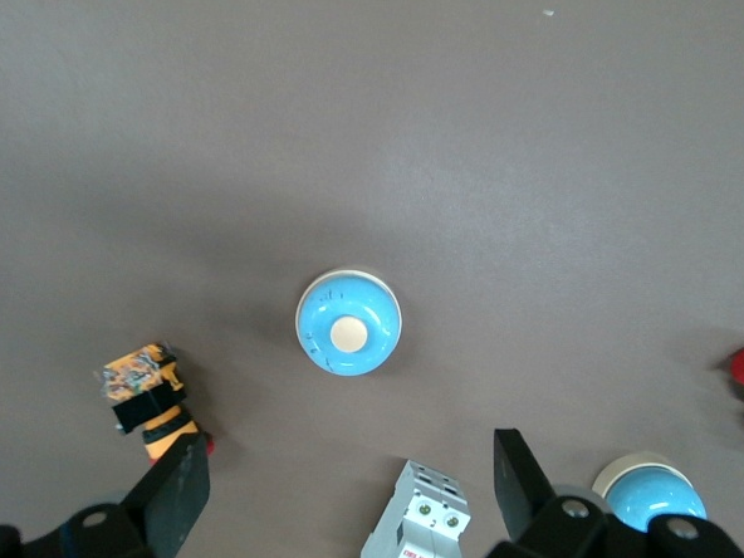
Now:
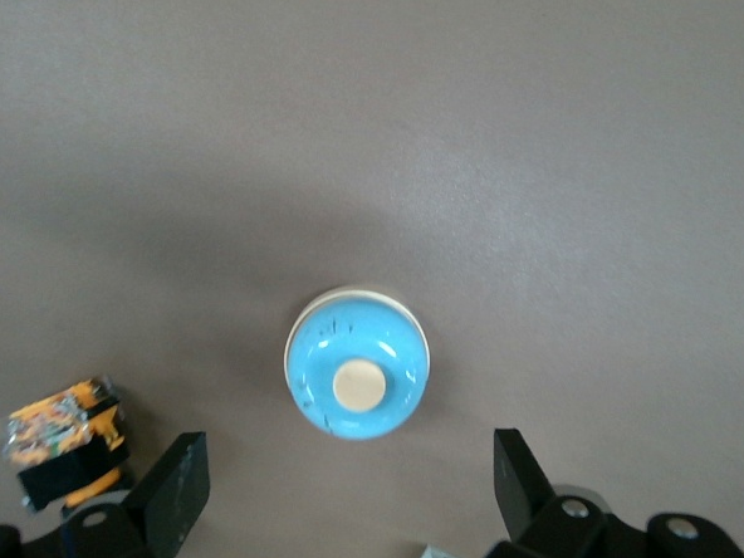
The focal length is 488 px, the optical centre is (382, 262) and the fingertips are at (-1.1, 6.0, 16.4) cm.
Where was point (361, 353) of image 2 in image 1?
[349, 313]
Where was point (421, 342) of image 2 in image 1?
[394, 305]
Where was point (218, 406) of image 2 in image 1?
[248, 360]
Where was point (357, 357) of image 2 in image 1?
[346, 315]
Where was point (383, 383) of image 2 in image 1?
[365, 333]
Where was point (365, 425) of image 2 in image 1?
[355, 364]
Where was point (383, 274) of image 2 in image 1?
[366, 258]
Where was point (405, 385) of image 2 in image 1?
[382, 336]
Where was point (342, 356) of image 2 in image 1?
[336, 315]
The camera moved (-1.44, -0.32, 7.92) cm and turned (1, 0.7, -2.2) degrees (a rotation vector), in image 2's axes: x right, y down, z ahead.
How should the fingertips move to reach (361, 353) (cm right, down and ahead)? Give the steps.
In image 1: (349, 313)
Lens distortion: small
Without the rotation = (349, 313) rotated by (-1, -0.7, 2.2) degrees = (341, 320)
Parallax in y = 320 - 353 = -33 px
Pixels from centre = 320 - 262 = 58 px
Depth = (focal length * move down - pixels from centre * move ahead) / parallax = (488 * (-0.32) - 58 * 7.92) / (-33) = (-156.16 - 459.36) / (-33) = -615.52 / (-33) = 18.7 cm
Right of the camera = (x - centre x) * depth / focal length = (361 - 382) * 18.7 / 488 = -0.8 cm
Down from the camera = (y - centre y) * depth / focal length = (353 - 262) * 18.7 / 488 = 3.5 cm
Offset = (right, down, depth) - fingertips = (-0.8, 3.5, 18.7) - (-1.1, 6.0, 16.4) = (0.3, -2.5, 2.3) cm
Would closing now pinch that exact spot? no
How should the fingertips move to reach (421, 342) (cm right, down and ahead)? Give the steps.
In image 1: (394, 305)
Lens distortion: small
Without the rotation = (394, 305) rotated by (-1, -0.7, 2.2) degrees = (386, 314)
Parallax in x = 386 - 421 = -35 px
Pixels from centre = 386 - 382 = 4 px
Depth = (focal length * move right - pixels from centre * move ahead) / parallax = (488 * (-1.44) - 4 * 7.92) / (-35) = (-702.72 - 31.68) / (-35) = -734.4 / (-35) = 21.0 cm
Right of the camera = (x - centre x) * depth / focal length = (421 - 382) * 21.0 / 488 = 1.7 cm
Down from the camera = (y - centre y) * depth / focal length = (342 - 262) * 21.0 / 488 = 3.4 cm
Offset = (right, down, depth) - fingertips = (1.7, 3.4, 21.0) - (-1.1, 6.0, 16.4) = (2.8, -2.6, 4.6) cm
Would closing now pinch that exact spot? no
